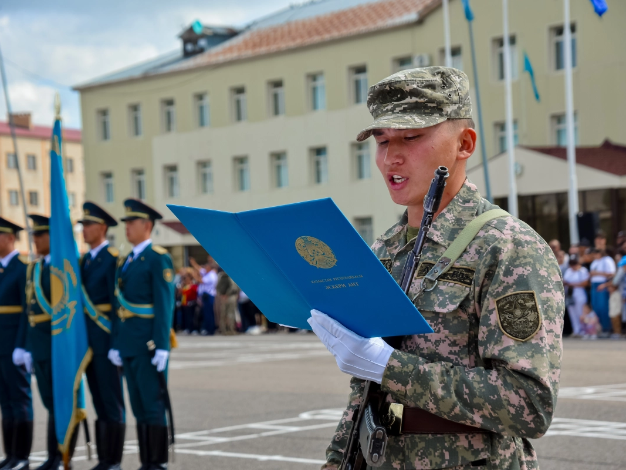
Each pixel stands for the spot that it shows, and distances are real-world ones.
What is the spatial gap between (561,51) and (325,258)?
2964cm

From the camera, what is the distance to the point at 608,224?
2706 centimetres

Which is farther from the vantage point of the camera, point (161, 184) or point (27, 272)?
point (161, 184)

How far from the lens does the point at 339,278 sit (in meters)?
2.26

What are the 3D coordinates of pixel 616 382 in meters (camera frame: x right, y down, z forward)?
(3.71, 1.80, 11.24)

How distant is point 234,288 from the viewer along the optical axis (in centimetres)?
2374

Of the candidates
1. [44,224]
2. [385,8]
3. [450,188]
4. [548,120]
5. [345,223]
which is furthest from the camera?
[385,8]

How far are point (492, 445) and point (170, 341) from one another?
5.37 meters

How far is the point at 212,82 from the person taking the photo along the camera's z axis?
40.6m

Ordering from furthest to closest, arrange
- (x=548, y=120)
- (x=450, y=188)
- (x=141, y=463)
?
(x=548, y=120), (x=141, y=463), (x=450, y=188)

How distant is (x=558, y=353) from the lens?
2.21 meters

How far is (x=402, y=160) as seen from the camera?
2485 mm

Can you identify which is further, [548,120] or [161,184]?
[161,184]

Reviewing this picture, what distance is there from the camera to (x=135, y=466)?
7631mm

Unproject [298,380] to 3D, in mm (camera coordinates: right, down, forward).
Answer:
(-199, 2056, 12944)

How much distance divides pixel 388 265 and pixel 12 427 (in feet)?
20.0

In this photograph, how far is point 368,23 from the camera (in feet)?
117

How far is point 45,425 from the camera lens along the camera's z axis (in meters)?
10.2

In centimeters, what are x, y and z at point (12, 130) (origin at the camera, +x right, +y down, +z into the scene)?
(-1058, -368, 3203)

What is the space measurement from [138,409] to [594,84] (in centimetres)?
2488

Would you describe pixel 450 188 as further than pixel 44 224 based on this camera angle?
No

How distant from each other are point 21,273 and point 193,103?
111 ft

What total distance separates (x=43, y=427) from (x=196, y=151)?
3227cm
